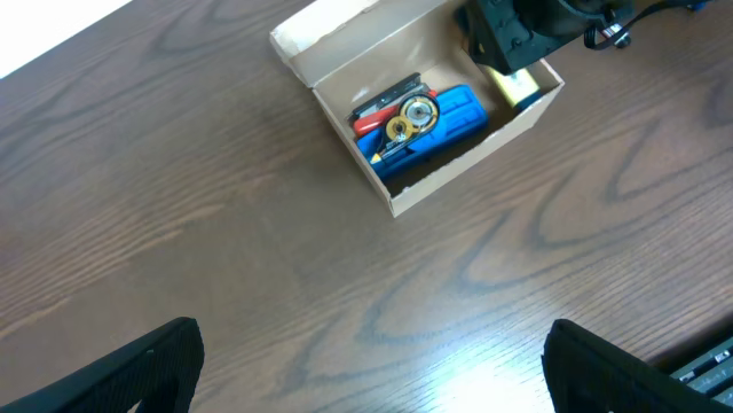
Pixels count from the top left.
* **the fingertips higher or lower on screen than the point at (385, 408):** Higher
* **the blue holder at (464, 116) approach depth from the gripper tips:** 34.3 cm
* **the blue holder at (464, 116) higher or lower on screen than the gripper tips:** Higher
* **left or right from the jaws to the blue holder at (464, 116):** Right
